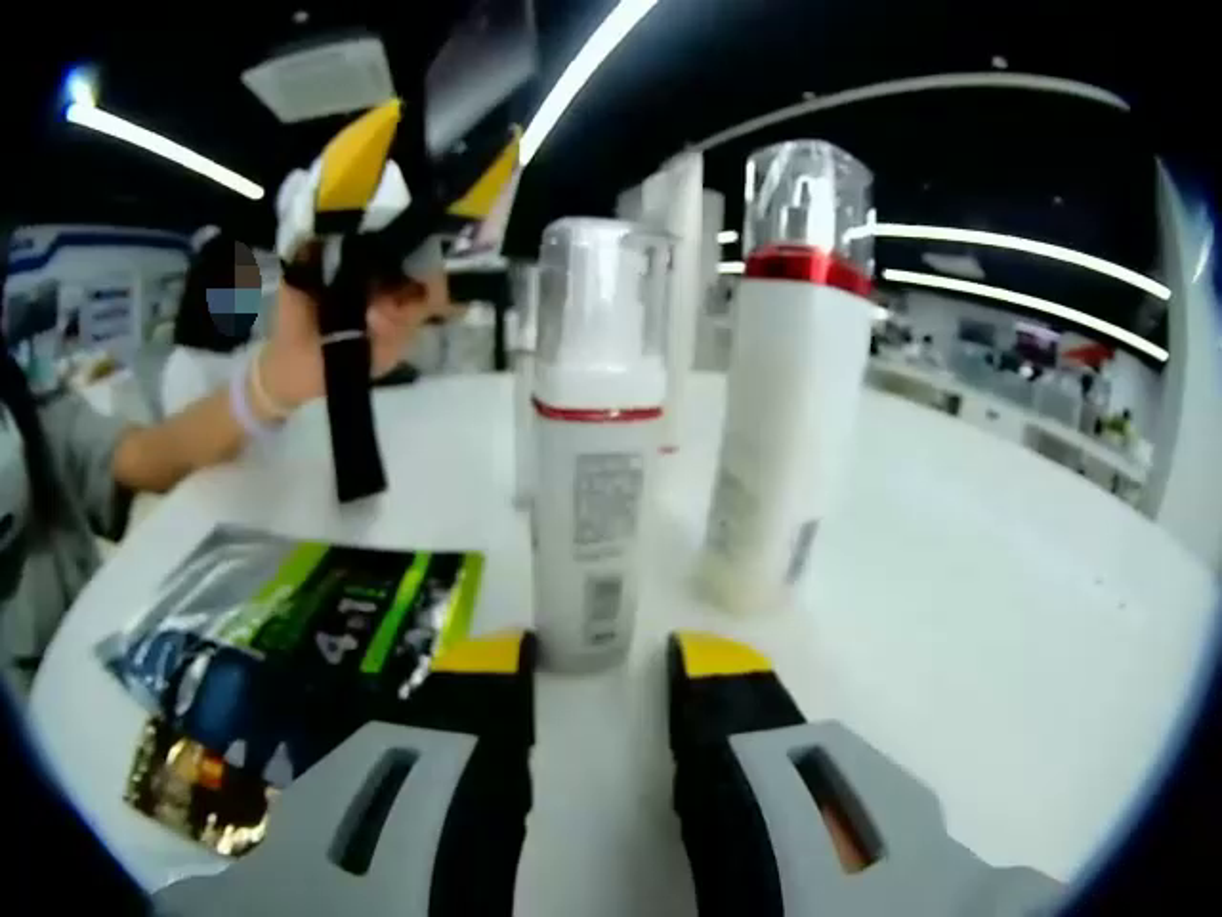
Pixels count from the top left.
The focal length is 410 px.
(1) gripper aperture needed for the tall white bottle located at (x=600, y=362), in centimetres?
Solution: 2.8 cm
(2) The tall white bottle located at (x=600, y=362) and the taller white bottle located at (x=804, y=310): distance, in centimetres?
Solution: 6.7 cm
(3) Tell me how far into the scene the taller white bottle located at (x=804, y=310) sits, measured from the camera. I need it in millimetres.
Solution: 104 mm
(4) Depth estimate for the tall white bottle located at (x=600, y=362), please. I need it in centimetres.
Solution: 8.4 cm
